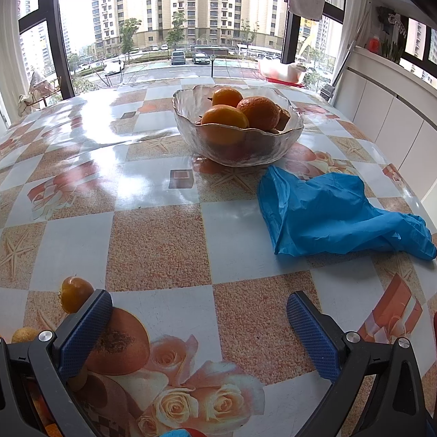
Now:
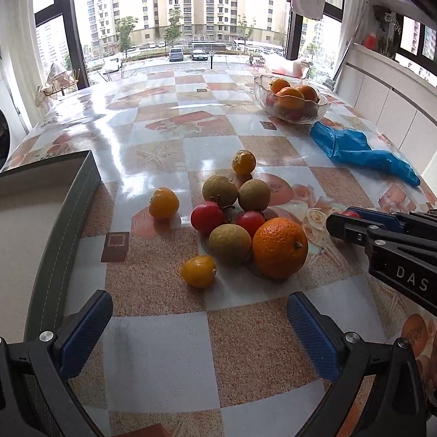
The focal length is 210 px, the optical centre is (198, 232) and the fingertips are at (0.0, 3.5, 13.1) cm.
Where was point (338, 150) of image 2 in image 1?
[290, 237]
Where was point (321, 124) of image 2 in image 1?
[279, 167]
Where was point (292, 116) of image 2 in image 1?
[230, 156]
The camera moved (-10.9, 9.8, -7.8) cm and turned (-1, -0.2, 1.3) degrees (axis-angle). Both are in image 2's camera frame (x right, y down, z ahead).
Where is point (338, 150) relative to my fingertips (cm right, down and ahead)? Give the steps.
Match in image 1: (290, 237)
Lens distortion: too large to triangulate
Depth ≈ 19.3 cm
Right of the camera ≈ 16.5 cm
Down from the camera ≈ -9.7 cm
From the fingertips = (right, down, depth) − fingertips = (16.5, -9.7, 19.3) − (0.0, 3.5, 13.1) = (16.5, -13.2, 6.2) cm
Between the fingers? no
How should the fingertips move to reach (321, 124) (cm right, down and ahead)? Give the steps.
Match in image 1: (279, 167)
Lens distortion: too large to triangulate
Depth ≈ 22.3 cm
Right of the camera ≈ 16.8 cm
Down from the camera ≈ -14.7 cm
From the fingertips = (right, down, depth) − fingertips = (16.8, -14.7, 22.3) − (0.0, 3.5, 13.1) = (16.8, -18.2, 9.2) cm
Between the fingers? no
